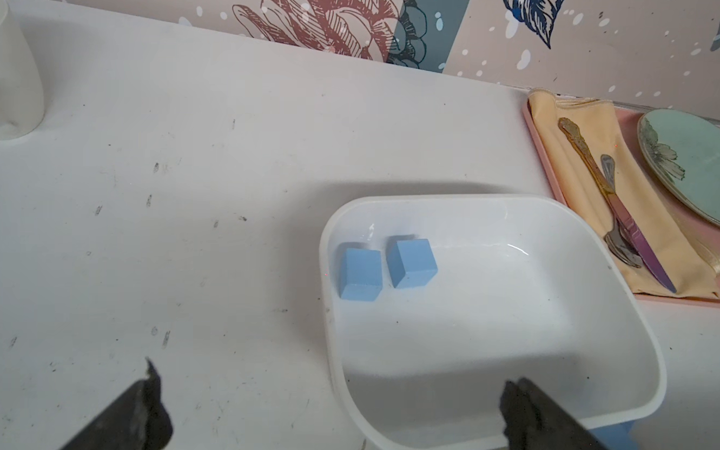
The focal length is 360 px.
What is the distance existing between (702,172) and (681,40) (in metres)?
0.179

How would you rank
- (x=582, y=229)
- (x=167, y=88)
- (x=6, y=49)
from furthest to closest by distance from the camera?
(x=167, y=88)
(x=582, y=229)
(x=6, y=49)

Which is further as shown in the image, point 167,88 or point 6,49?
point 167,88

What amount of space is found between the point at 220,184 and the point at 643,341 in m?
0.364

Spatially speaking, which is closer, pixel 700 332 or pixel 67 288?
pixel 67 288

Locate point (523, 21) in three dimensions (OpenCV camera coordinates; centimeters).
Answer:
(22.0, -26.1, 49.4)

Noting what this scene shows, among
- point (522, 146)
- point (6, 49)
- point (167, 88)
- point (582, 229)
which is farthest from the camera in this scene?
point (522, 146)

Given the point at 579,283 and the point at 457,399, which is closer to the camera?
the point at 457,399

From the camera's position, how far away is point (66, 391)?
0.772ft

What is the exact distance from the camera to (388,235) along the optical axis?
330 mm

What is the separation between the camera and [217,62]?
1.357ft

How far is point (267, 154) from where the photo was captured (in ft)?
1.206

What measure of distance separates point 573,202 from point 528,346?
0.178 meters

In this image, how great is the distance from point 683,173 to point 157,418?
0.632 metres

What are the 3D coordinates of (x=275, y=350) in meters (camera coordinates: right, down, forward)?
(-0.066, 0.088, 0.283)

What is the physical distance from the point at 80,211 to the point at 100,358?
12.0cm

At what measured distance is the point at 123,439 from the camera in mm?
80

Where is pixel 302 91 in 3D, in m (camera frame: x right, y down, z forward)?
(-0.071, -0.153, 0.424)

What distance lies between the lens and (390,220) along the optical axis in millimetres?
313

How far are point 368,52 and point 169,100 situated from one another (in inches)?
11.00

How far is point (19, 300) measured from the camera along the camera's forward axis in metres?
0.250

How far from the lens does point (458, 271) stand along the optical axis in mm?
356

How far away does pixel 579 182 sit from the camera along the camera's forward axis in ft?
1.444
